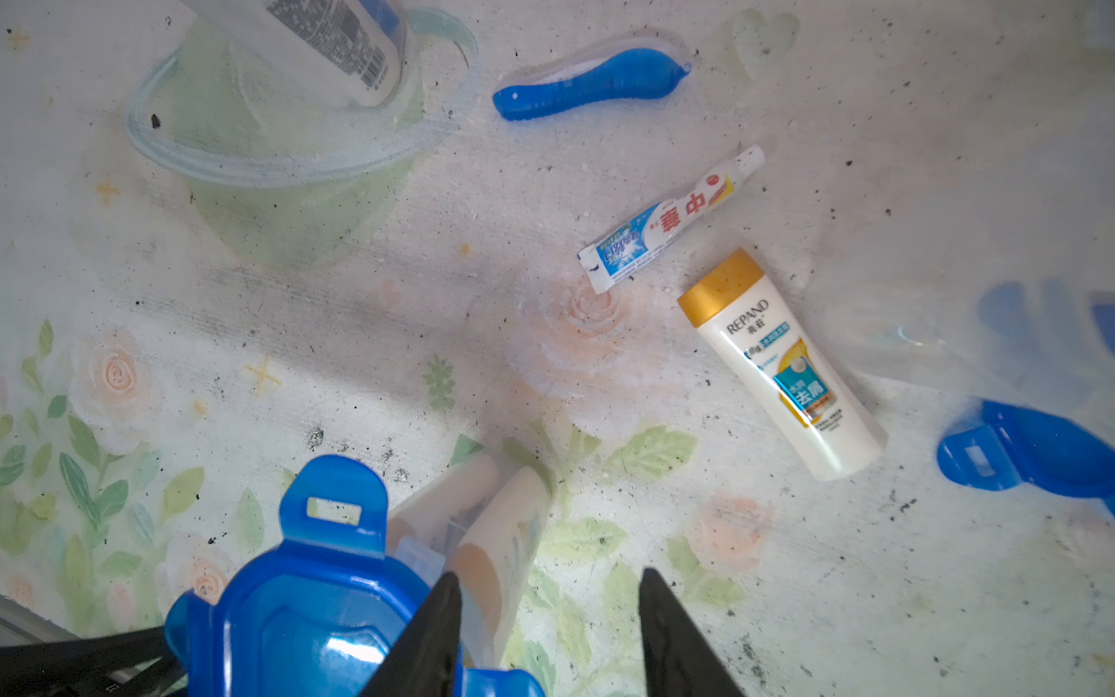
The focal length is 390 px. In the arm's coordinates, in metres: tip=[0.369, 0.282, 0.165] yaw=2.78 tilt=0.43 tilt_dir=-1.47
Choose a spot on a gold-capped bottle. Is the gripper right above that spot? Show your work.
Gold-capped bottle: pixel (784, 367)
Spot straight below the gripper: (598, 429)
Gap right in the picture ≈ 0.096 m
Gap up in the picture ≈ 0.041 m
Picture right, in the arm's axes = (cos(yaw), sin(yaw)) = (cos(2.78), sin(2.78)) = (-0.935, 0.354)
Picture up, in the arm's axes = (-sin(yaw), cos(yaw)) = (-0.354, -0.935)
Move = gap right · picture right + gap up · picture up = 0.096 · (-0.935, 0.354) + 0.041 · (-0.354, -0.935) = (-0.104, -0.004) m
New position = tip + move = (0.369, 0.282) + (-0.104, -0.004) = (0.265, 0.278) m
Distance to move = √((-0.104)² + (-0.004)²) = 0.104 m
Lined up (within 0.02 m)? 0.104 ≥ 0.02, so no
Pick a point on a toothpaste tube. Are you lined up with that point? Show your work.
Toothpaste tube: pixel (669, 219)
Spot straight below the gripper: (598, 429)
Gap right in the picture ≈ 0.039 m
Gap up in the picture ≈ 0.114 m
Picture right, in the arm's axes = (cos(yaw), sin(yaw)) = (cos(2.78), sin(2.78)) = (-0.935, 0.354)
Picture up, in the arm's axes = (-sin(yaw), cos(yaw)) = (-0.354, -0.935)
Move = gap right · picture right + gap up · picture up = 0.039 · (-0.935, 0.354) + 0.114 · (-0.354, -0.935) = (-0.077, -0.093) m
New position = tip + move = (0.369, 0.282) + (-0.077, -0.093) = (0.292, 0.189) m
Distance to move = √((-0.077)² + (-0.093)²) = 0.121 m
Lined up (within 0.02 m)? 0.121 ≥ 0.02, so no
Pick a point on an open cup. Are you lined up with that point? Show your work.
Open cup: pixel (272, 132)
Spot straight below the gripper: (598, 429)
Gap right in the picture ≈ -0.227 m
Gap up in the picture ≈ 0.185 m
Picture right, in the arm's axes = (cos(yaw), sin(yaw)) = (cos(2.78), sin(2.78)) = (-0.935, 0.354)
Picture up, in the arm's axes = (-sin(yaw), cos(yaw)) = (-0.354, -0.935)
Move = gap right · picture right + gap up · picture up = -0.227 · (-0.935, 0.354) + 0.185 · (-0.354, -0.935) = (0.147, -0.253) m
New position = tip + move = (0.369, 0.282) + (0.147, -0.253) = (0.516, 0.029) m
Distance to move = √(0.147² + (-0.253)²) = 0.293 m
Lined up (within 0.02 m)? 0.293 ≥ 0.02, so no
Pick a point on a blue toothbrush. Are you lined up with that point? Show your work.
Blue toothbrush: pixel (591, 82)
Spot straight below the gripper: (598, 429)
Gap right in the picture ≈ -0.005 m
Gap up in the picture ≈ 0.186 m
Picture right, in the arm's axes = (cos(yaw), sin(yaw)) = (cos(2.78), sin(2.78)) = (-0.935, 0.354)
Picture up, in the arm's axes = (-sin(yaw), cos(yaw)) = (-0.354, -0.935)
Move = gap right · picture right + gap up · picture up = -0.005 · (-0.935, 0.354) + 0.186 · (-0.354, -0.935) = (-0.061, -0.176) m
New position = tip + move = (0.369, 0.282) + (-0.061, -0.176) = (0.308, 0.106) m
Distance to move = √((-0.061)² + (-0.176)²) = 0.186 m
Lined up (within 0.02 m)? 0.186 ≥ 0.02, so no
